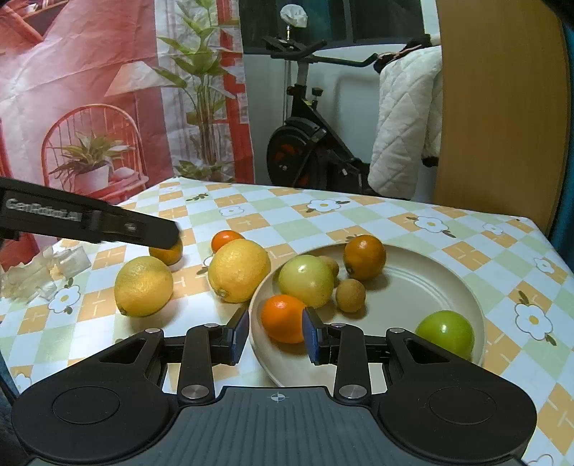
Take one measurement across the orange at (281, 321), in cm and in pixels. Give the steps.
Real size ≈ 3.7 cm
Edge pixels: (281, 343), (283, 294)
Size in the image = √((283 − 281)² + (343 − 294)²) = 49 px
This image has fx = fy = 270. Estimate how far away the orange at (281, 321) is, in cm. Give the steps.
Distance = focal length × real size / size in the image = 270 × 3.7 / 49 = 20.4 cm
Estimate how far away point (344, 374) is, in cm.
6.6
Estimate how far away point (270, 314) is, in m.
0.19
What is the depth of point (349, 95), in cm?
124.1
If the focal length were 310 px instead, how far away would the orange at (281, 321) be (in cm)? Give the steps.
Distance = focal length × real size / size in the image = 310 × 3.7 / 49 = 23.4 cm
